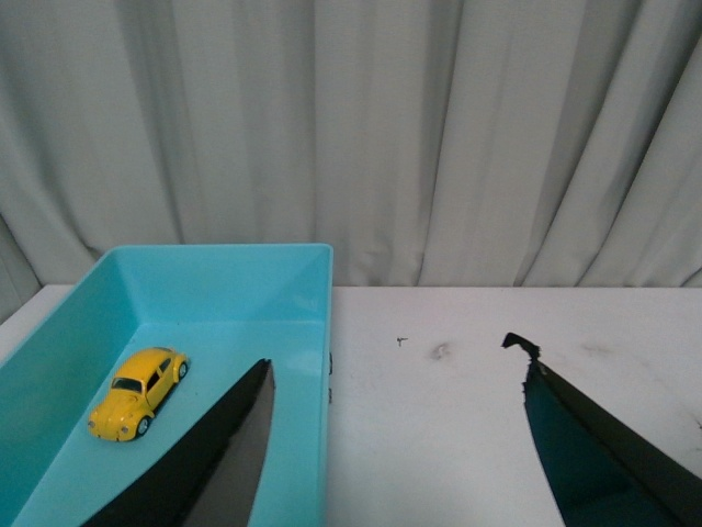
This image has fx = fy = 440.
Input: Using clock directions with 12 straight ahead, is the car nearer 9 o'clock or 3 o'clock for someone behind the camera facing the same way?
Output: 9 o'clock.
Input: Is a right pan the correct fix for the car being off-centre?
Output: No.
